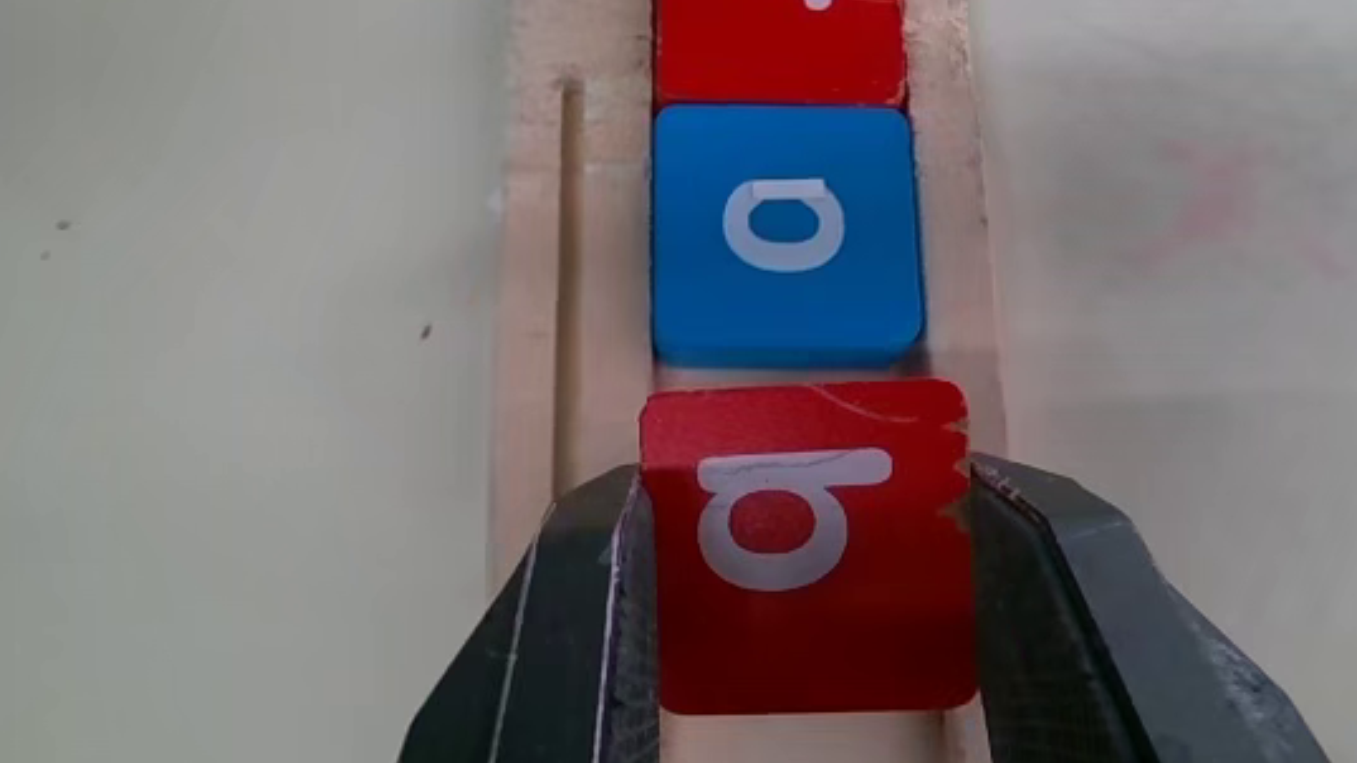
Question: Is the blue block @ (787, 208) or is the red block @ (809, 498) the farther one from the camera? Tell me briefly.
Answer: Probably the blue block.

Question: Ignore everything else; how wide is the blue block @ (787, 208) (mm)? Tell me briefly.
Answer: 31 millimeters or so.

Question: What is the distance between the blue block @ (787, 208) and the red block @ (809, 498), measured point to point (mm)? Tell me briefly.
Answer: Somewhere around 39 millimeters.

